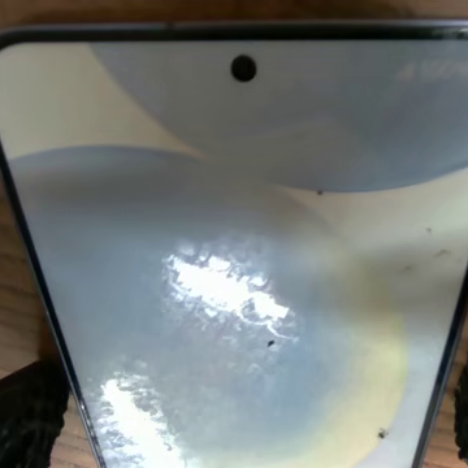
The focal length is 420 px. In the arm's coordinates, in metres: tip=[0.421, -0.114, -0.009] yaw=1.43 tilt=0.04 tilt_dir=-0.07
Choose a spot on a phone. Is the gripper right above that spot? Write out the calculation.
Phone: pixel (254, 167)
Going straight down, the gripper lands at: (260, 383)
Offset right in the picture ≈ -0.002 m
Offset up in the picture ≈ 0.051 m
Picture right, in the arm's axes = (cos(yaw), sin(yaw)) = (cos(1.43), sin(1.43)) = (0.140, 0.990)
Picture up, in the arm's axes = (-sin(yaw), cos(yaw)) = (-0.990, 0.140)
Move = offset right × picture right + offset up × picture up = -0.002 × (0.140, 0.990) + 0.051 × (-0.990, 0.140) = (-0.051, 0.005) m
New position = tip + move = (0.421, -0.114) + (-0.051, 0.005) = (0.370, -0.109) m
Length of the move = √((-0.051)² + 0.005²) = 0.051 m
Lined up (within 0.02 m)? 0.051 ≥ 0.02, so no
